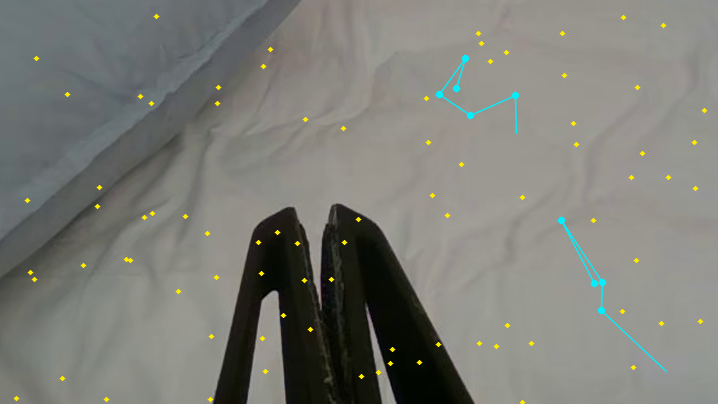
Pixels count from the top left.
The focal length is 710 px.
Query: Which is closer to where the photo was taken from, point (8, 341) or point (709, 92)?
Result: point (8, 341)
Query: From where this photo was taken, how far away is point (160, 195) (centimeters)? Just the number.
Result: 51.1
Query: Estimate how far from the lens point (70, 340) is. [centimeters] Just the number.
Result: 40.6
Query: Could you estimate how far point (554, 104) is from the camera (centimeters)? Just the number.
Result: 64.6
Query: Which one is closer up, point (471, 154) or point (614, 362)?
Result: point (614, 362)
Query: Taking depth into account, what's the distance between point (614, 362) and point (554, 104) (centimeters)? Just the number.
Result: 27.4
